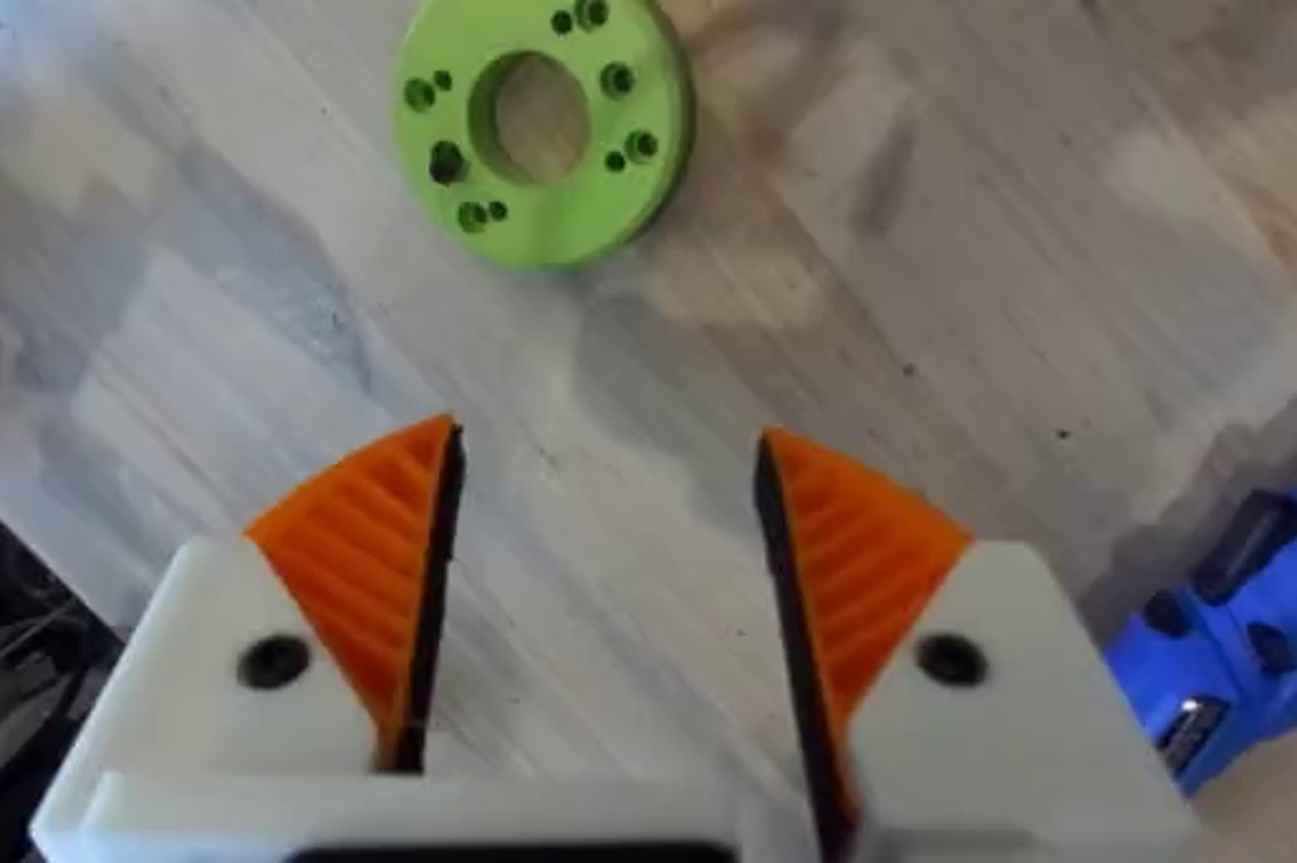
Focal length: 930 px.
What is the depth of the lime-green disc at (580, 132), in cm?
27.6
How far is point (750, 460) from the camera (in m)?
0.31
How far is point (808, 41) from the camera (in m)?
0.26
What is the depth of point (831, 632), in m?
0.16
